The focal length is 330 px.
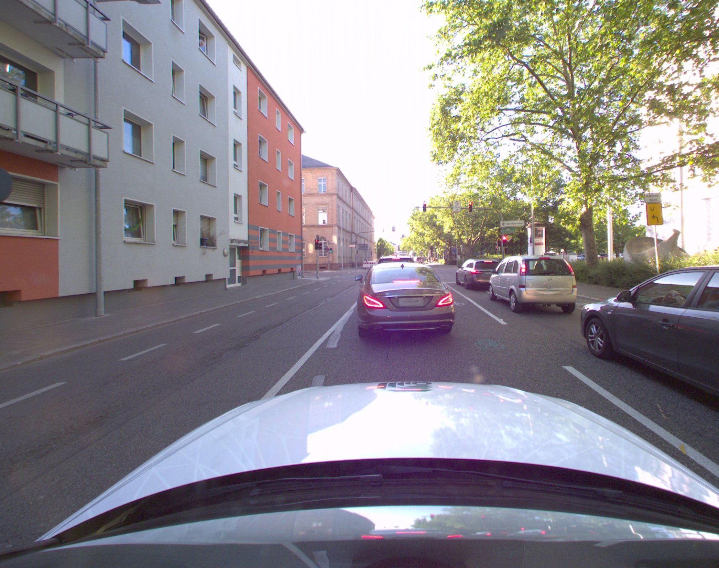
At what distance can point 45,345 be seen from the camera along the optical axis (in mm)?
7254

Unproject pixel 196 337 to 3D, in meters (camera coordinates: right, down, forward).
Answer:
(-3.33, 1.05, 7.55)

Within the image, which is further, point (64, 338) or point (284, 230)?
point (284, 230)

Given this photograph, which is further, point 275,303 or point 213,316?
point 275,303

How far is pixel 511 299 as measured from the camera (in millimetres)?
9171

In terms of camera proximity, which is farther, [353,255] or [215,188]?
[353,255]

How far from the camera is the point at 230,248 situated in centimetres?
1775

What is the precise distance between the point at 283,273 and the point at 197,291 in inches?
393

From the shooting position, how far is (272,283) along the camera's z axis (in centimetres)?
2163

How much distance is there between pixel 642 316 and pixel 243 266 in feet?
60.1

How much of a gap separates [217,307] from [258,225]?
30.3 ft

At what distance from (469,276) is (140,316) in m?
12.4

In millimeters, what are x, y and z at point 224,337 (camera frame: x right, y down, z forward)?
(-2742, 1051, 7468)

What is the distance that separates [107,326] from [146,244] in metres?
3.86

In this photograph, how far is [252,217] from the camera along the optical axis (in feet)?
63.8

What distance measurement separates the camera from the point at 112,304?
11.0 meters

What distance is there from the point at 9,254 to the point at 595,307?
11644 mm

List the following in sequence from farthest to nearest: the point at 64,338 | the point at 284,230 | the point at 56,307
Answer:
the point at 284,230 → the point at 56,307 → the point at 64,338

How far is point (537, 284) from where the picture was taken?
845 centimetres

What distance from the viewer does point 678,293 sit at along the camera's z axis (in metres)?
3.52

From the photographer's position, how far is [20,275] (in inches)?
331

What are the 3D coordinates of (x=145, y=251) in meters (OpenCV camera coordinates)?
(-6.93, -1.14, 11.90)

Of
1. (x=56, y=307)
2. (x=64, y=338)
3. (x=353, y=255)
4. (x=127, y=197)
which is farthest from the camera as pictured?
(x=353, y=255)
